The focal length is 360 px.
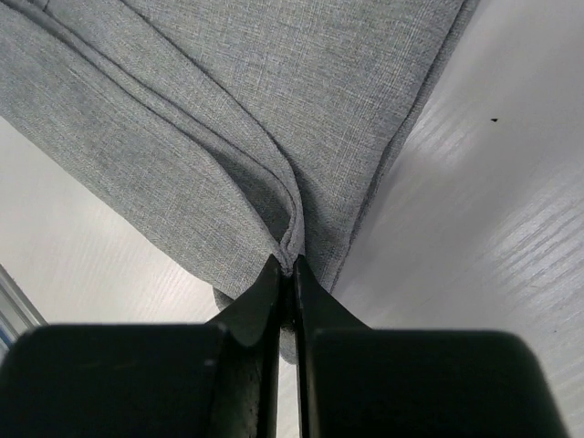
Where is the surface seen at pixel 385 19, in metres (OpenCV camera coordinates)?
(0.033, -0.070, 0.125)

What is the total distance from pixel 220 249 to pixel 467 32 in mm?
135

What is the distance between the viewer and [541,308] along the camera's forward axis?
12.9cm

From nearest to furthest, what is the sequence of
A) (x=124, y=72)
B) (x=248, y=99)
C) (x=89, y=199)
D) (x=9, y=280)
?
(x=248, y=99)
(x=124, y=72)
(x=89, y=199)
(x=9, y=280)

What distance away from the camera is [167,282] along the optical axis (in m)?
0.214

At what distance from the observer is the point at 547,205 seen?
121mm

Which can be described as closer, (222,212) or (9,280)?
(222,212)

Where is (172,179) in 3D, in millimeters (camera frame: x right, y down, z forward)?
(-60, -20, 179)

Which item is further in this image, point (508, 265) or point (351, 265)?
point (351, 265)

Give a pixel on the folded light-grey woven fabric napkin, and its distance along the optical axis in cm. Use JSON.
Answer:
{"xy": [273, 91], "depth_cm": 15.2}

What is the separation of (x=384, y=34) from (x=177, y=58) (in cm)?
9.6

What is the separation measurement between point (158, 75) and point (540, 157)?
16.6 cm

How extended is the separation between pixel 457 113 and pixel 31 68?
23.0 centimetres

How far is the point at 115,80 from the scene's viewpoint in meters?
0.184

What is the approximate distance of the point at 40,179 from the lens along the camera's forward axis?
249mm

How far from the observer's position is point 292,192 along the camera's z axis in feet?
0.504

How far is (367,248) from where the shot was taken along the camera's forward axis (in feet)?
0.504

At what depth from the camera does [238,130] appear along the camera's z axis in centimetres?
16.2
